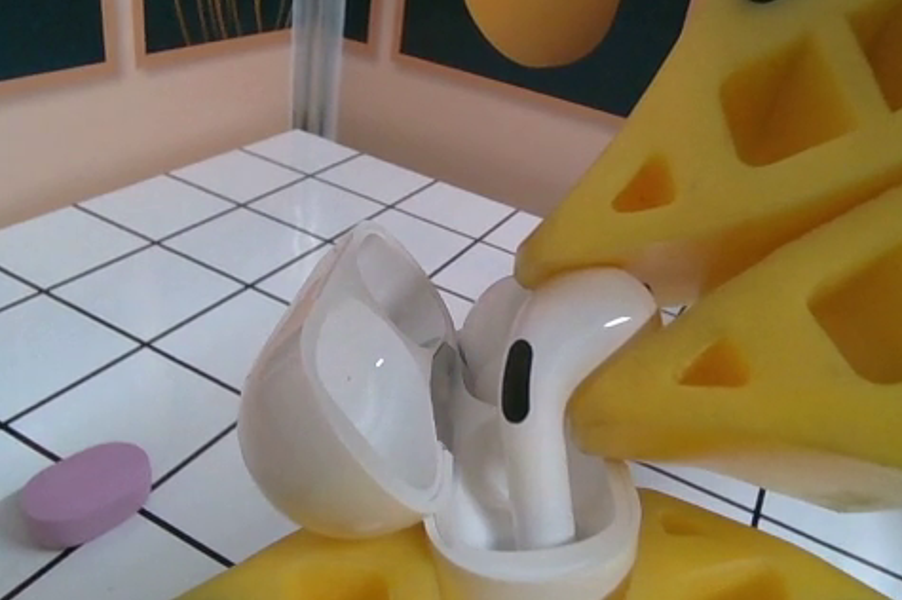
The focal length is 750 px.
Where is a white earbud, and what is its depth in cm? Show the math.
Position in the image: (587, 312)
Edges: (513, 513), (601, 268)
Size in the image = √((601 − 513)² + (513 − 268)²) = 260 px
True size ≈ 2.5 cm
Distance from the camera = focal length × true size / size in the image = 750 × 2.5 / 260 = 7.2 cm
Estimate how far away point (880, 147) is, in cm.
6.5
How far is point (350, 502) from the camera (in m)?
0.06
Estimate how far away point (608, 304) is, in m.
0.07
